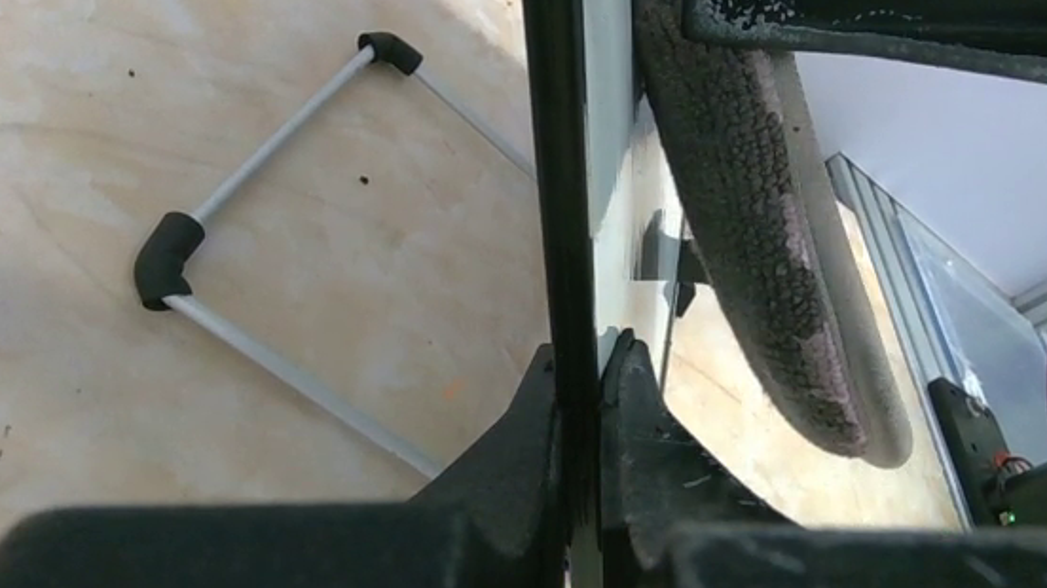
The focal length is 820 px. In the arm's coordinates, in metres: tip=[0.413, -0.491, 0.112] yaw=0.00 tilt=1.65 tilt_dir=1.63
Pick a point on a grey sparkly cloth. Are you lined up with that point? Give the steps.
Grey sparkly cloth: pixel (723, 91)
Where the gripper would land, going straight down: (588, 360)
Offset right in the picture: about -0.012 m, ignoring height (the point only appears right of the landing spot because of the viewpoint)
Offset up in the picture: about 0.017 m
Picture right, in the arm's axes = (cos(yaw), sin(yaw)) = (cos(0.00), sin(0.00)) = (1.000, 0.000)
Picture up, in the arm's axes = (-sin(yaw), cos(yaw)) = (0.000, 1.000)
Move = offset right * picture right + offset up * picture up = -0.012 * (1.000, 0.000) + 0.017 * (0.000, 1.000) = (-0.012, 0.017) m
Goal = tip + move = (0.413, -0.491) + (-0.012, 0.017) = (0.401, -0.474) m
Distance to move = sqrt((-0.012)^2 + 0.017^2) = 0.021 m
Lined up (within 0.02 m)? 0.021 >= 0.02, so no
